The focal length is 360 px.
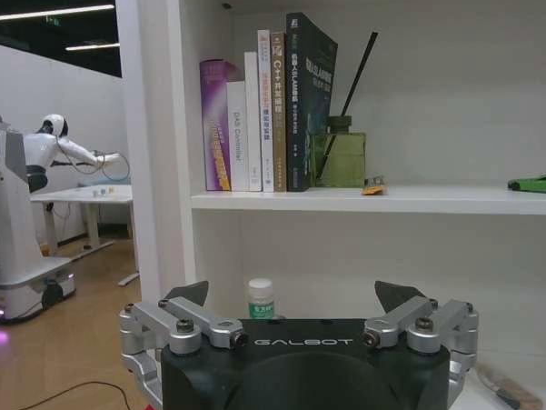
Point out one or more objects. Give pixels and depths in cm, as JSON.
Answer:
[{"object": "small bottle", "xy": [261, 297], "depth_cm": 55.9}, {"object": "tiny green toy", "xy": [536, 184], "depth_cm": 48.9}]

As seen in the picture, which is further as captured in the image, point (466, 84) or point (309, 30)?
point (466, 84)

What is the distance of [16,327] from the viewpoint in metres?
2.334

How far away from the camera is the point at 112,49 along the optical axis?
5.701 meters

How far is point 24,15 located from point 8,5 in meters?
0.294

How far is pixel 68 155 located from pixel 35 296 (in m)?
1.057

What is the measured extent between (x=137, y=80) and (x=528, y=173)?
80.2 centimetres

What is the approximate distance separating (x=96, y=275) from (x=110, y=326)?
41.98 inches

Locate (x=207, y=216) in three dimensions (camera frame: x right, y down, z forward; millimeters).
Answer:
(-110, 20, 598)

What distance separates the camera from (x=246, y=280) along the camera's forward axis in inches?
31.46

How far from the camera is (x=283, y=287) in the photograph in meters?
0.784

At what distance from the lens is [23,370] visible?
1.896 m

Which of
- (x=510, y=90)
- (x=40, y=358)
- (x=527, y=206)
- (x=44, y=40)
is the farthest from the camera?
(x=44, y=40)

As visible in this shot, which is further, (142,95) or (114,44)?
(114,44)

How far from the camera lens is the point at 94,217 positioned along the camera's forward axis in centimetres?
384.3

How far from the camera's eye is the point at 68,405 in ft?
5.346

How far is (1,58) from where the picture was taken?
3.508m

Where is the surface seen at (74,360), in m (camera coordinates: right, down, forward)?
(-1.106, 0.864, 1.965)
